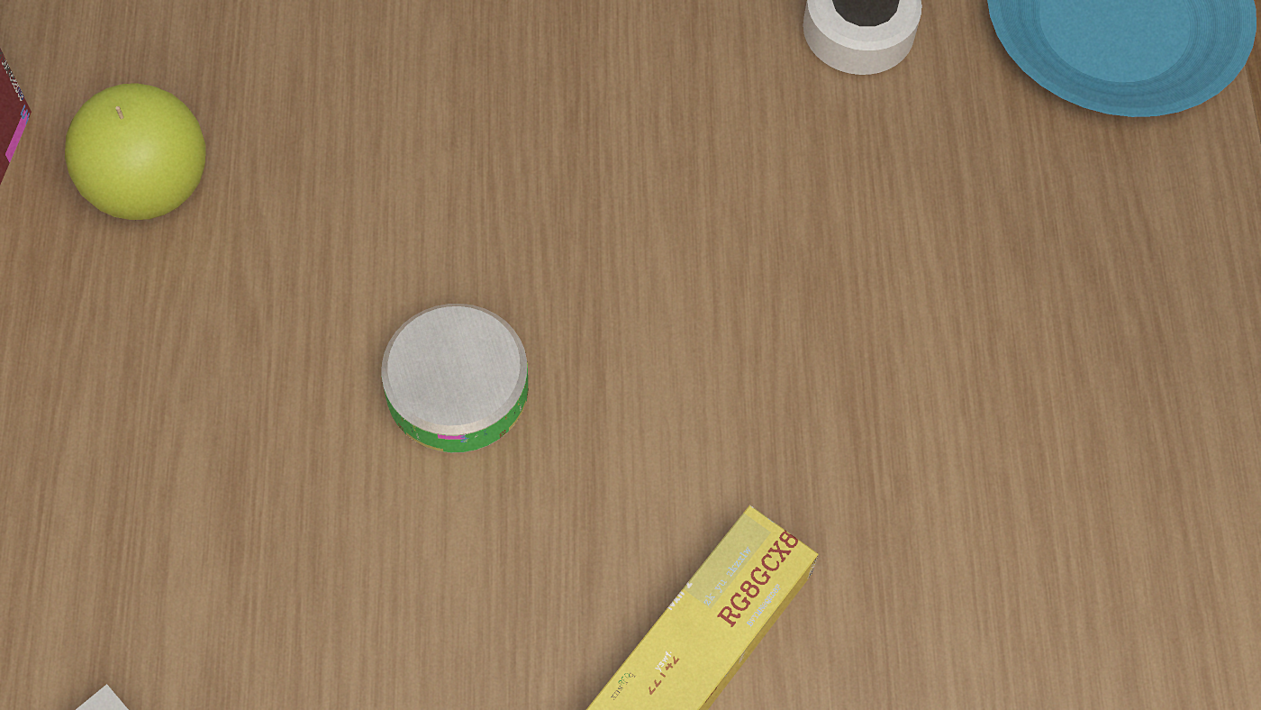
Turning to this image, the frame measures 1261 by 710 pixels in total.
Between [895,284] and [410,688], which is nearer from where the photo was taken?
[410,688]

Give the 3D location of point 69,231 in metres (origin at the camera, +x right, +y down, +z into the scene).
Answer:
(-0.349, -0.077, 1.147)

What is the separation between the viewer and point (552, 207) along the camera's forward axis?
1162mm

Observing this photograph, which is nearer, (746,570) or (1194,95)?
(746,570)

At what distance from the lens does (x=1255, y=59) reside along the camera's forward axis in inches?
84.01

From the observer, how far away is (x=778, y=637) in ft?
3.421

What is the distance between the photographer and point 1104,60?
3.984 feet

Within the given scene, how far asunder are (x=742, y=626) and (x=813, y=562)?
58mm

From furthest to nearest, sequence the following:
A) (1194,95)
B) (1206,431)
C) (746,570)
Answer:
(1194,95)
(1206,431)
(746,570)

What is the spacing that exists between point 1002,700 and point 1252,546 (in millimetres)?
180

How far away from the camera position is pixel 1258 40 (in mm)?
2146

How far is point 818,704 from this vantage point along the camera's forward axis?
3.368ft

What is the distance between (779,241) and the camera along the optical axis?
3.787 ft

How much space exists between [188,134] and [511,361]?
0.793ft

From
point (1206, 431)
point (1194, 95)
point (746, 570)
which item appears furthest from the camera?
point (1194, 95)

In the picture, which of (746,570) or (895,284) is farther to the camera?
(895,284)

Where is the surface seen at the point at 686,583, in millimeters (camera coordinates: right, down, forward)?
(32, 131, 1056)

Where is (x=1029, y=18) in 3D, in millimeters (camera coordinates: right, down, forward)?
(264, -223, 1223)

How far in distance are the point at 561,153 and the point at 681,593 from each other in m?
0.316

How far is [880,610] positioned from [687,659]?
12.5 cm

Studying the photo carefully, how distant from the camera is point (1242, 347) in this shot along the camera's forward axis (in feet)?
3.704

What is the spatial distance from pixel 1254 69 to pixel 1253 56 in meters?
0.019

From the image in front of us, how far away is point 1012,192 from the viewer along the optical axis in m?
1.174
